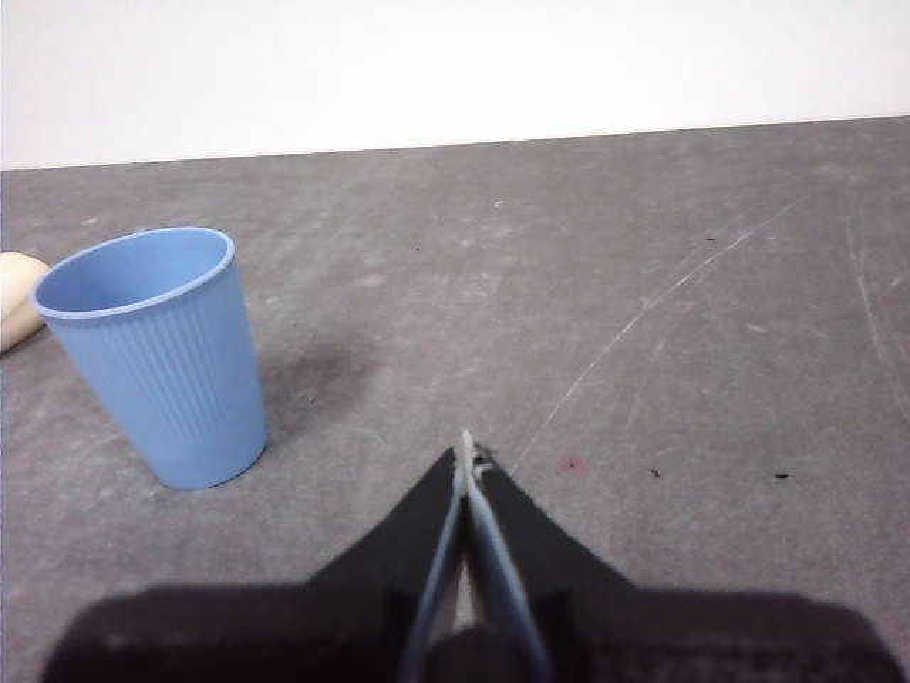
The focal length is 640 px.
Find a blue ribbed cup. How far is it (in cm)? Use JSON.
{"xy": [144, 309], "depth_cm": 24.8}
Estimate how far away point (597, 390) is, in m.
0.338
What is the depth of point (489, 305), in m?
0.425
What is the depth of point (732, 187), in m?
0.541
